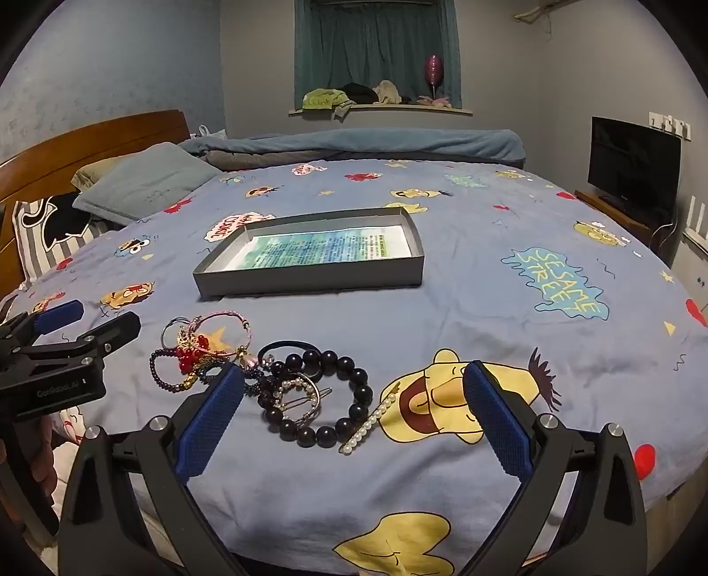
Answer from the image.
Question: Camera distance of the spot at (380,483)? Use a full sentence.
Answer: The distance from the camera to the spot at (380,483) is 146 millimeters.

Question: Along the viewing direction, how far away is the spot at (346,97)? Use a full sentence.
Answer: The image puts the spot at (346,97) at a depth of 1919 millimeters.

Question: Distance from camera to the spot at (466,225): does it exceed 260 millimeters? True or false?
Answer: True.

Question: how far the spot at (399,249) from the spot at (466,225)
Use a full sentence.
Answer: The segment joining the spot at (399,249) and the spot at (466,225) has a length of 160 millimeters.

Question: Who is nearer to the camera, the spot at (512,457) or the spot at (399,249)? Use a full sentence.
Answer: Depth-wise, of the spot at (512,457) and the spot at (399,249), the nearer is the spot at (512,457).

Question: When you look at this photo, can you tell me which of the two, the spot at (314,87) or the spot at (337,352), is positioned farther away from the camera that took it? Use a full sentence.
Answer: As for the spot at (314,87) and the spot at (337,352), the farther away is the spot at (314,87).

